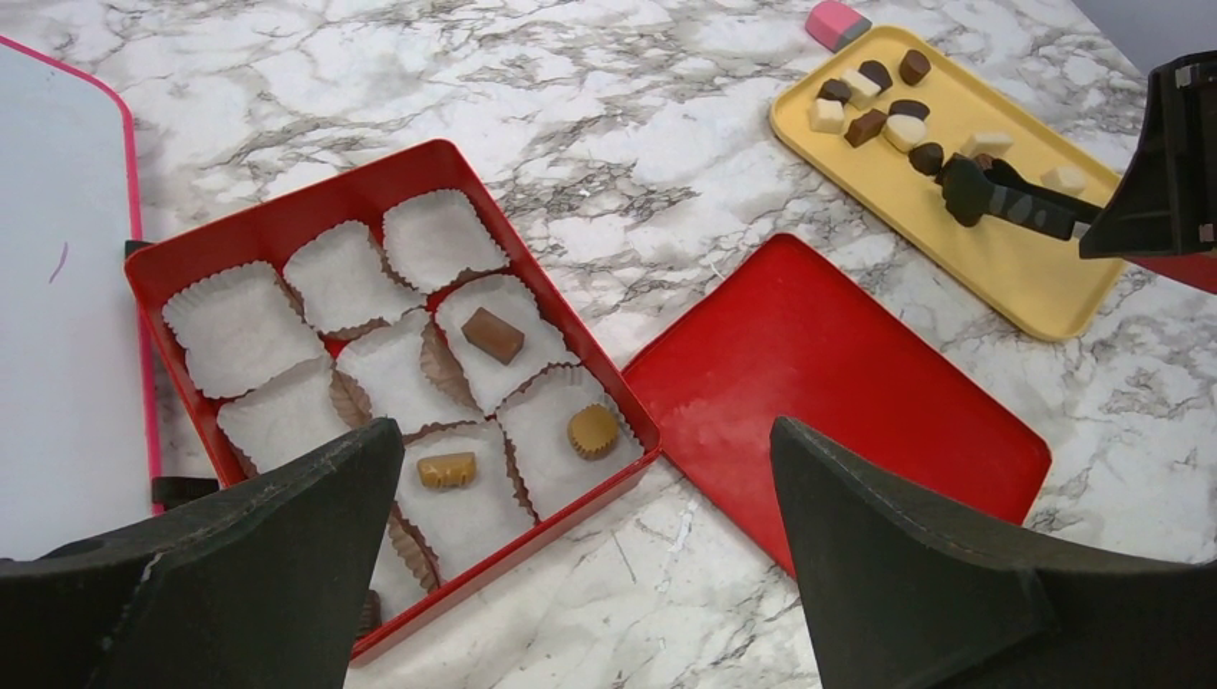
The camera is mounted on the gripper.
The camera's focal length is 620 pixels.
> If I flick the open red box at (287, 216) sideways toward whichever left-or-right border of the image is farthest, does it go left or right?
right
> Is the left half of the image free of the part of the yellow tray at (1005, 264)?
yes
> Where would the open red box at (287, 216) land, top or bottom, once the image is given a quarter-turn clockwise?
top
